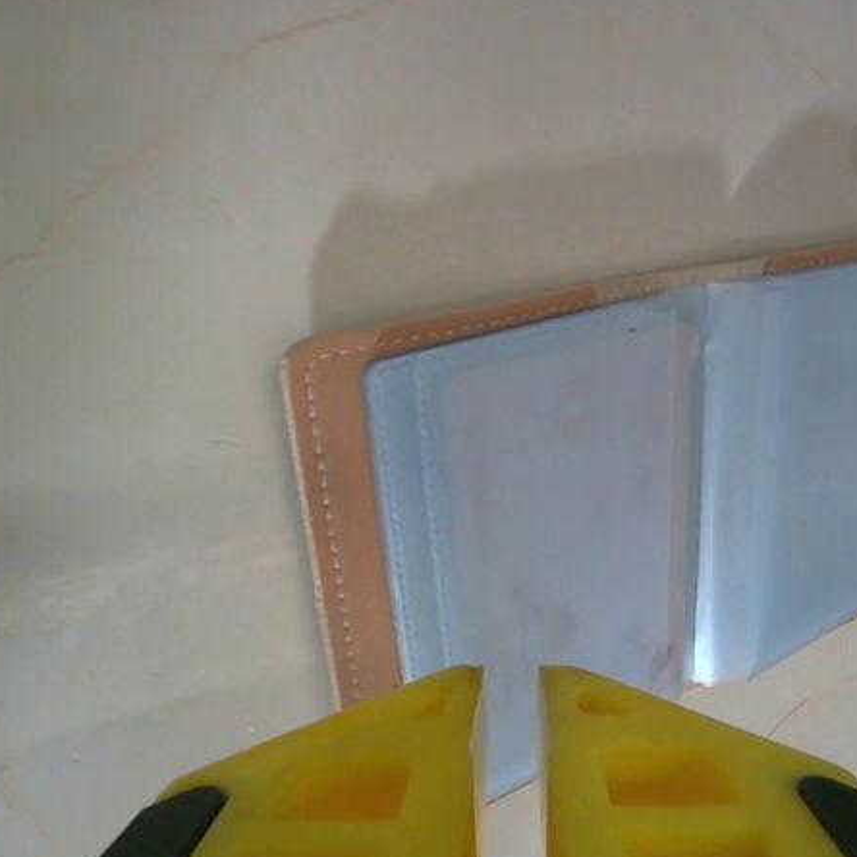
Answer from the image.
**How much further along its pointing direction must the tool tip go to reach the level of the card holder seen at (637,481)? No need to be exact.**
About 6 cm along the axis.

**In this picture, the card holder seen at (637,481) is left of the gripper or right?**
The answer is right.

